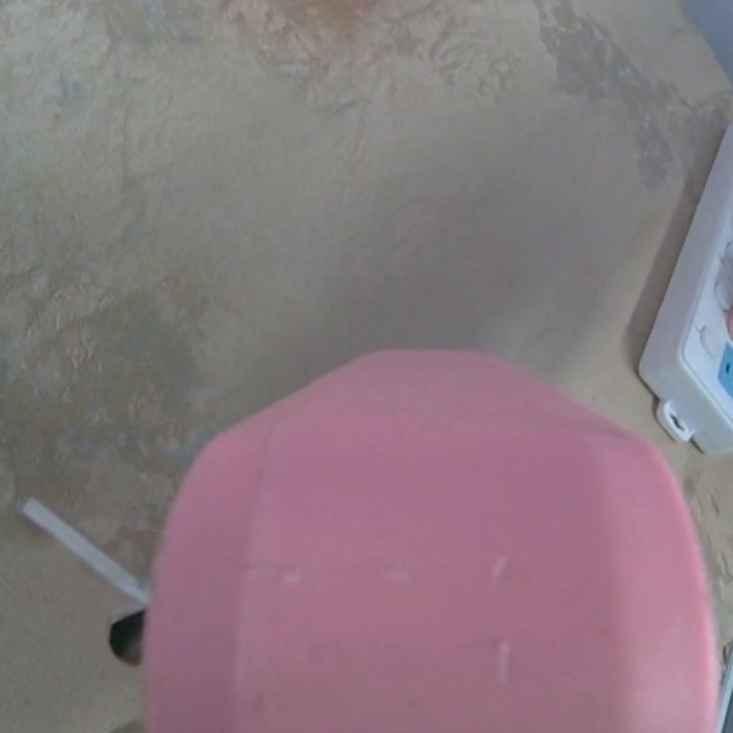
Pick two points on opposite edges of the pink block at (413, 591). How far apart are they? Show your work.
Real size ≈ 5.2 cm
Edges: (154, 592), (707, 590)
Apparent size = √((707 − 154)² + (592 − 590)²) = 553 px
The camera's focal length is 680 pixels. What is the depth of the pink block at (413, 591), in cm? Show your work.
Depth = focal length × real size / apparent size = 680 × 5.2 / 553 = 6.4 cm
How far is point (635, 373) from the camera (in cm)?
38.3
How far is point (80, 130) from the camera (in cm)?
22.3
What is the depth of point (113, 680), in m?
0.19
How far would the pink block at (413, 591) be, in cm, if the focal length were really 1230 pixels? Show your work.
Depth = focal length × real size / apparent size = 1230 × 5.2 / 553 = 11.6 cm
